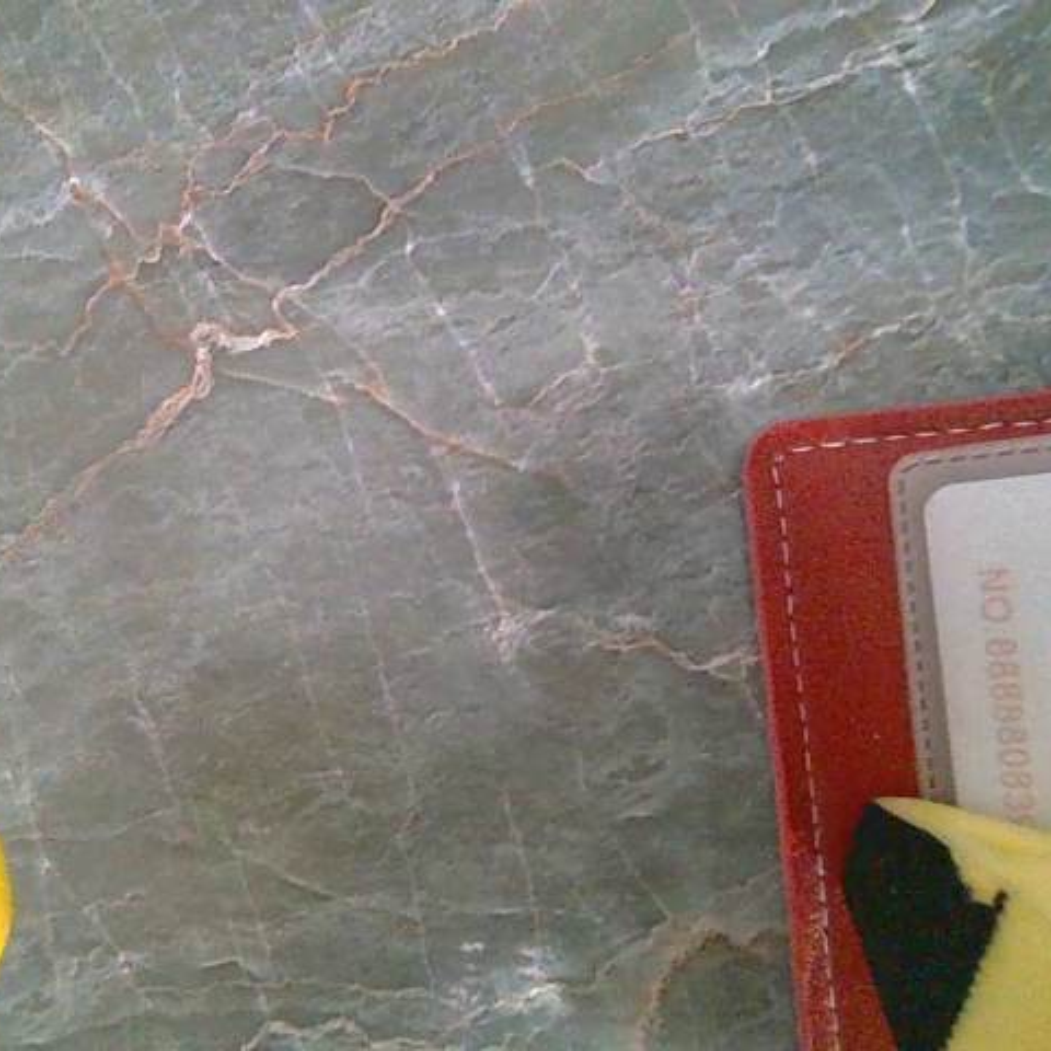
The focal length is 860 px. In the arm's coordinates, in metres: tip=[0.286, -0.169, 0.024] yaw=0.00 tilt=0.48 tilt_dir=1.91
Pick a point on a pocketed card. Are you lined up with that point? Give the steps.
Pocketed card: pixel (1038, 636)
Where the gripper would land: (445, 805)
Error right in the picture ≈ 0.063 m
Error up in the picture ≈ 0.022 m
Picture right, in the arm's axes = (cos(yaw), sin(yaw)) = (cos(0.00), sin(0.00)) = (1.000, 0.000)
Picture up, in the arm's axes = (-sin(yaw), cos(yaw)) = (0.000, 1.000)
Move = error right × picture right + error up × picture up = 0.063 × (1.000, 0.000) + 0.022 × (0.000, 1.000) = (0.063, 0.022) m
Goal = tip + move = (0.286, -0.169) + (0.063, 0.022) = (0.349, -0.147) m
Distance to move = √(0.063² + 0.022²) = 0.067 m
Lined up (within 0.02 m)? 0.067 ≥ 0.02, so no
